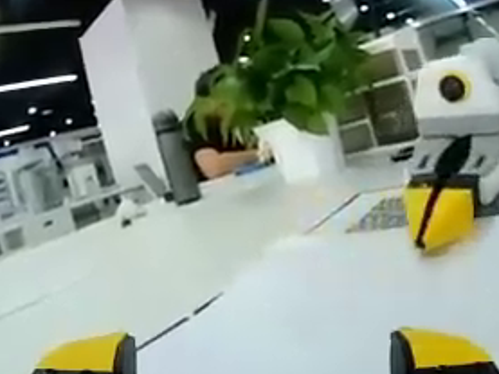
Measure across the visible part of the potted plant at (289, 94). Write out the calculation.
True span: about 29.5 cm
Edges: (263, 142), (334, 15)
Apparent span = sqrt((334 - 263)^2 + (142 - 15)^2) = 145 px
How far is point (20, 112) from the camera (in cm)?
500.0
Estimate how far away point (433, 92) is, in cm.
29.6
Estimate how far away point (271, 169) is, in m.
1.177
